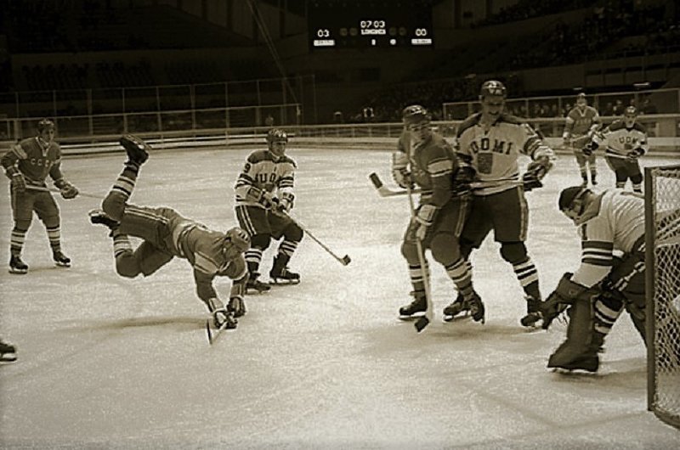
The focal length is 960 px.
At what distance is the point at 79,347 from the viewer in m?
6.04

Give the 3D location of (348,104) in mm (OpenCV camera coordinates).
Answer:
(289, -4305, 34438)

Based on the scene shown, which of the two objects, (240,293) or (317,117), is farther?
(317,117)

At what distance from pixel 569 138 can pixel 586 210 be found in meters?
11.6

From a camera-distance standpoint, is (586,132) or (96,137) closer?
(586,132)

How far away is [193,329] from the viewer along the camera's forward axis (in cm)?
641

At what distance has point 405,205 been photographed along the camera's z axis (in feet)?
43.6

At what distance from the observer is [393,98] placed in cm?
3225

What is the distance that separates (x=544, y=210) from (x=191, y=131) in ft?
64.8

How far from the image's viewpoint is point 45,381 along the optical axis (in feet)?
17.1

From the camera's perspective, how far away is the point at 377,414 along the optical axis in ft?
14.6

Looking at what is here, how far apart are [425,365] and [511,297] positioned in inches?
79.8

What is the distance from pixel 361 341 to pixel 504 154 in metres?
1.49

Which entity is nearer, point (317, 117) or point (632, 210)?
point (632, 210)

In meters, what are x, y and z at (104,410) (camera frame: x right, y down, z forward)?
(-1.13, 0.89, 4.63)

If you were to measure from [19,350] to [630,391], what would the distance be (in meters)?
3.66

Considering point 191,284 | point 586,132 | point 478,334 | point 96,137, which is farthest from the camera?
point 96,137

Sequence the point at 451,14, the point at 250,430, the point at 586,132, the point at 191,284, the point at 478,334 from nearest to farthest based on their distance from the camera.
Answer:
the point at 250,430 < the point at 478,334 < the point at 191,284 < the point at 586,132 < the point at 451,14

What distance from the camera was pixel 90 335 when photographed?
6363 mm

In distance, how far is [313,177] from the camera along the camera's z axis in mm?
18250

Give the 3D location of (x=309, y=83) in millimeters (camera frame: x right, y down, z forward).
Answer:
(-1015, -4763, 32375)

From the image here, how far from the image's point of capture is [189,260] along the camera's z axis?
20.9 feet

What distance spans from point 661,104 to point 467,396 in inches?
597
